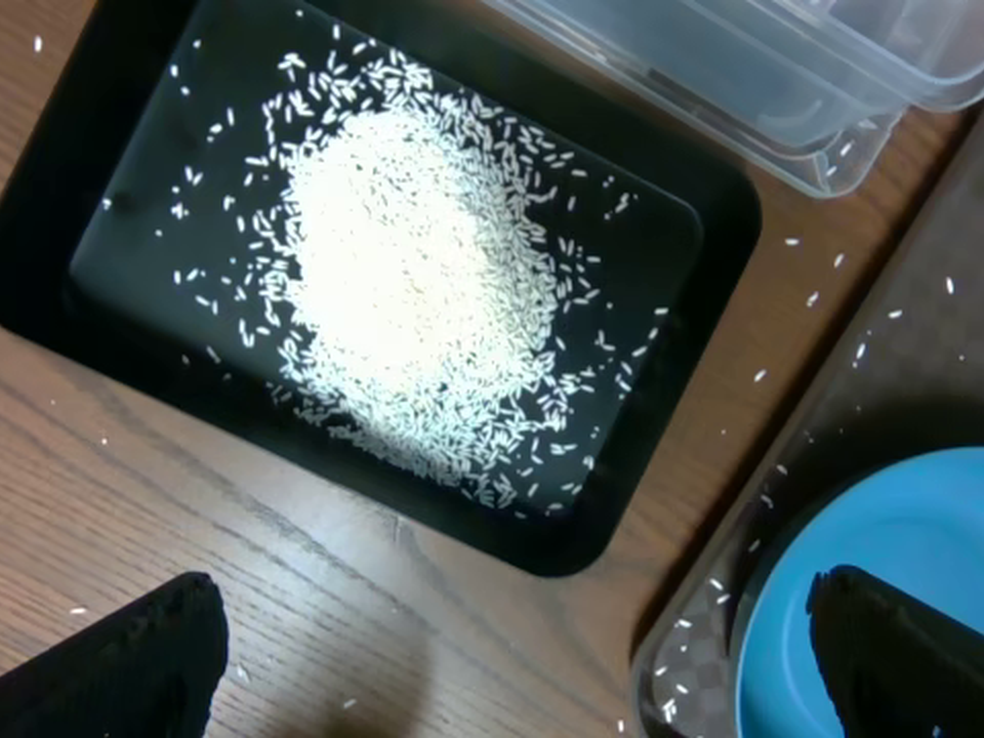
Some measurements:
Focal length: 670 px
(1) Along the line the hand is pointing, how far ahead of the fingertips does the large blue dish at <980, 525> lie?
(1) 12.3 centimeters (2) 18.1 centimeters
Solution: (2)
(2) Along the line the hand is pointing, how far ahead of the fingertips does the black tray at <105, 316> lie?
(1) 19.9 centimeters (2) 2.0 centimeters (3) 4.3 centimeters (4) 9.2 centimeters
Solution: (1)
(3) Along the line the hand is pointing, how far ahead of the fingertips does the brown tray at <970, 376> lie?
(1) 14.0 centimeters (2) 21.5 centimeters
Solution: (2)
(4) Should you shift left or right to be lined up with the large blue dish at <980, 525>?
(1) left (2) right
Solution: (2)
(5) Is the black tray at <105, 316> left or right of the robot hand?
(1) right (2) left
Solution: (2)
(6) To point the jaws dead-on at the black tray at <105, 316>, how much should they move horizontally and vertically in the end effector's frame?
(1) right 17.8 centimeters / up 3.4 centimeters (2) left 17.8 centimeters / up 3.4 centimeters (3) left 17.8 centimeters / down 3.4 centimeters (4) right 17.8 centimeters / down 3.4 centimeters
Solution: (3)
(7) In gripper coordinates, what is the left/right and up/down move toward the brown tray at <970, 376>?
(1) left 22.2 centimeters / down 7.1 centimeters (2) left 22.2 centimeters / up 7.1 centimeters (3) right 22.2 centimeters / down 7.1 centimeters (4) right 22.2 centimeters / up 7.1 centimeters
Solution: (3)
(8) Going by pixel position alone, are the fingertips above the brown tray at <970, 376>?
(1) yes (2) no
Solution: (2)
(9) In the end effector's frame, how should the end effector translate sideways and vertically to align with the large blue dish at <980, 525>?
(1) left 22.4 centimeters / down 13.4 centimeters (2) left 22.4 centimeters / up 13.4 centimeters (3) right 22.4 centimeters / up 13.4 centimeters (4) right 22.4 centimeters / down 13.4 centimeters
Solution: (4)
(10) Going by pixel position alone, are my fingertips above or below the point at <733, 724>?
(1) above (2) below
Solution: (1)
